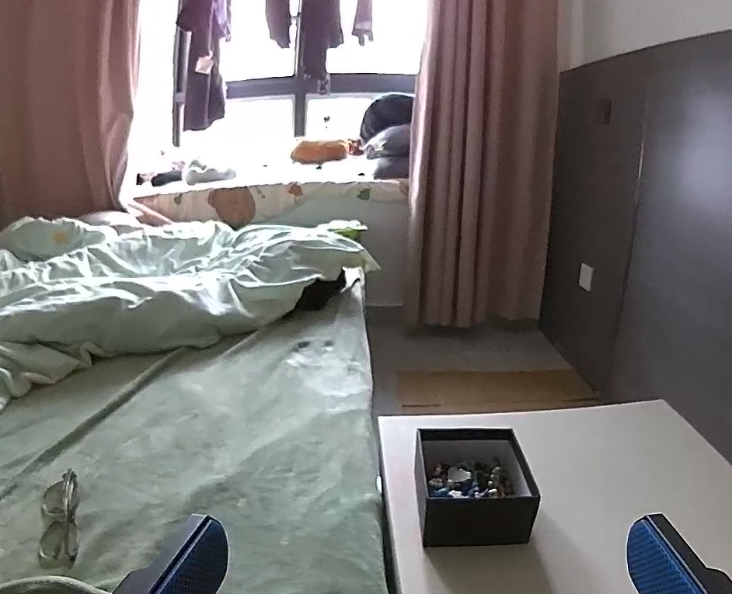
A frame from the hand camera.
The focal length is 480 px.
**Question:** quick check: the rumpled duvet @ (56, 320) or the white table @ (628, 466) closer to cam?
**Answer:** the white table

**Question:** How much more remote from the camera is the spot at (730, 392) than the spot at (639, 508)? Report lengths in centimeters.
**Answer:** ~40.8 cm

**Question:** What's the depth of the spot at (434, 559) in this frame? Report lengths in centimeters.
**Answer:** ~36.9 cm

**Question:** how far apart the green sheet @ (149, 444) and the spot at (434, 559)
Report lengths in centimeters.
**Answer:** ~37.8 cm

